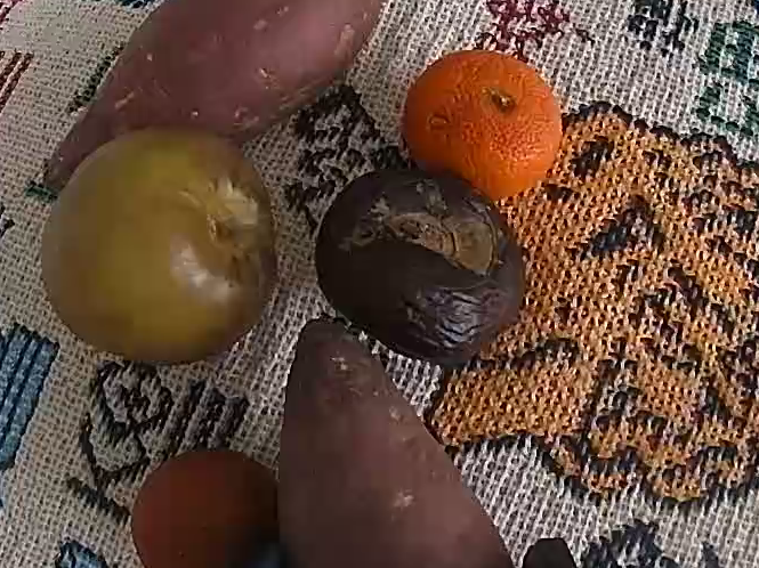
**Question:** From the camera's view, does putting your hand on the left side of the small orange at (481, 116) and pushing move the small orange at (481, 116) toward the green fruit at (158, 245)?
**Answer:** no

**Question:** If the left and right halves of the photo were swapped, would the green fruit at (158, 245) end up in the left half?
**Answer:** no

**Question:** Looking from the bottom of the picture upward, is the green fruit at (158, 245) seen later than the small orange at (481, 116)?
**Answer:** no

